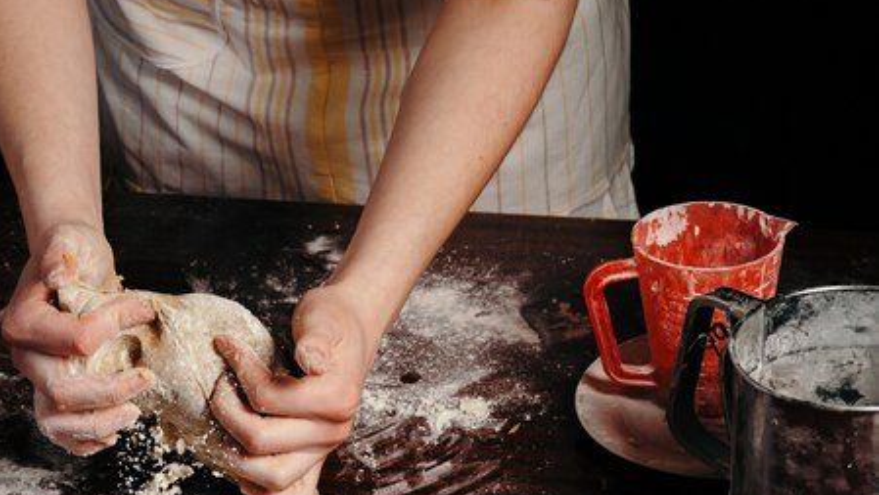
Input: Tell me the distance from the camera to the white saucer.
Output: Maybe 4.9 feet.
Input: Tell me the distance from the camera to the dough.
Output: Maybe 4.8 feet.
Input: In the actual world, the white saucer at pixel (x=633, y=419) is how far from the dough at pixel (x=179, y=360)?
Output: I get 0.9 feet.
